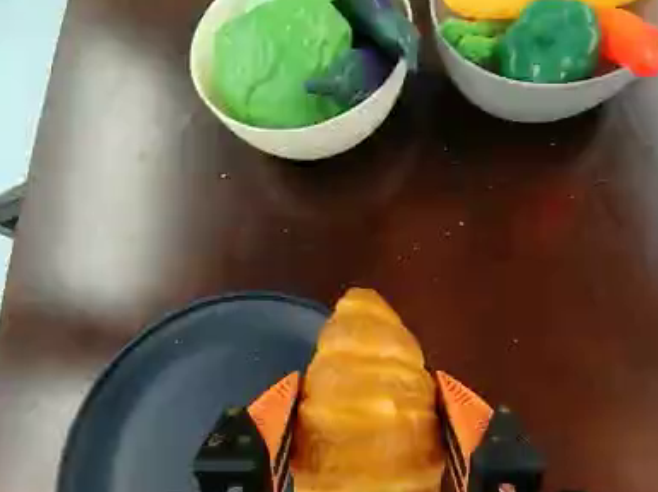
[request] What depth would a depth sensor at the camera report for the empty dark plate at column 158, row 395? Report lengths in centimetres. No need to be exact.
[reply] 30
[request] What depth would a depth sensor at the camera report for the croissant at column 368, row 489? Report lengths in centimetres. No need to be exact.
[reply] 14
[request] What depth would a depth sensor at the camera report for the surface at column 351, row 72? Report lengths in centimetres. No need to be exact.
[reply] 27
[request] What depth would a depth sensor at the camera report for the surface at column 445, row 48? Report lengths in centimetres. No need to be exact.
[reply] 30
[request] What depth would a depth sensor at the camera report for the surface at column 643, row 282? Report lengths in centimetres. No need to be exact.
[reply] 26
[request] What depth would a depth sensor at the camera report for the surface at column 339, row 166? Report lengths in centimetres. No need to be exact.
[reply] 36
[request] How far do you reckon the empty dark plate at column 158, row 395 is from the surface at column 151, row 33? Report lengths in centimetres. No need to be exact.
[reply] 37
